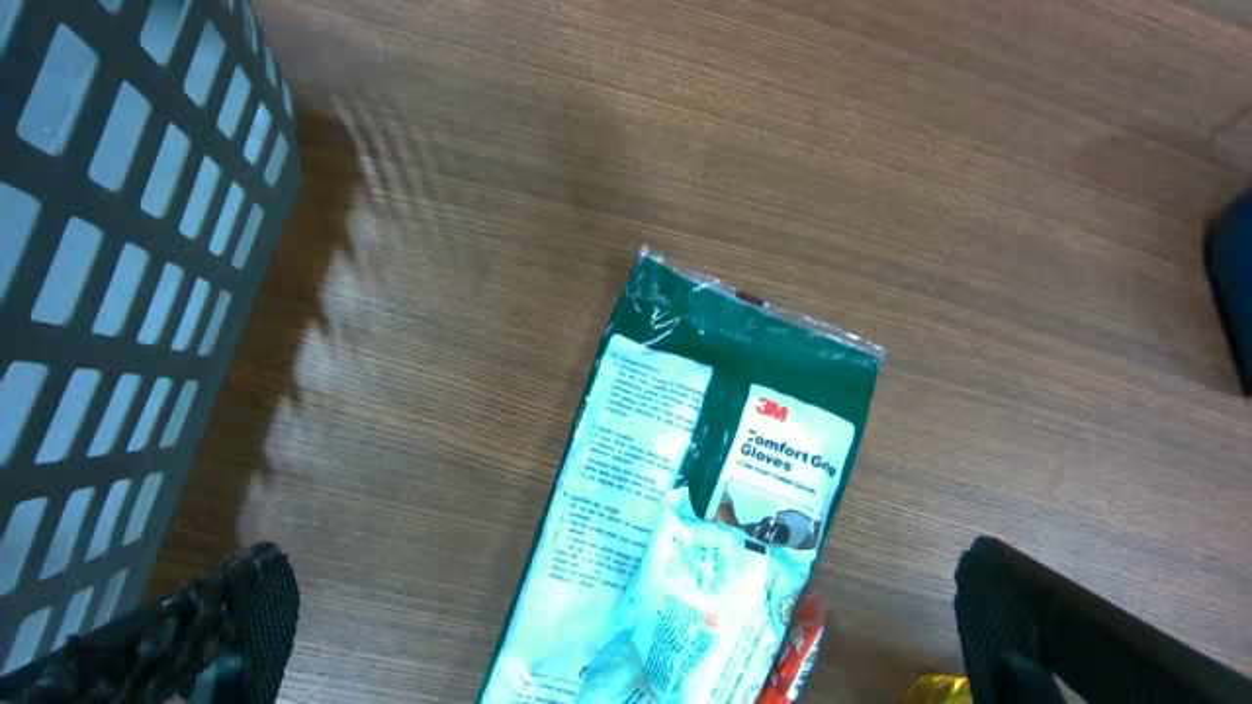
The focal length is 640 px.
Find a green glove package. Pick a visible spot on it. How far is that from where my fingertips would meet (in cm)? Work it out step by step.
Where the fingertips would meet: pixel (621, 577), depth ~ 9.5 cm
Green glove package: pixel (718, 423), depth ~ 30.0 cm
Ahead = object depth - fingertip depth = 30.0 - 9.5 = 20.5 cm
Right of the fingertips ~ 4.4 cm
Down from the fingertips ~ -0.1 cm
Straight-line distance = sqrt(ahead**2 + right**2 + down**2) = sqrt(20.5**2 + 4.4**2 + (-0.1)**2) = 21.0 cm
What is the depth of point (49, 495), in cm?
17.2
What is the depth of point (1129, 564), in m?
0.34
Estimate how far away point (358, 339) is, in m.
0.30
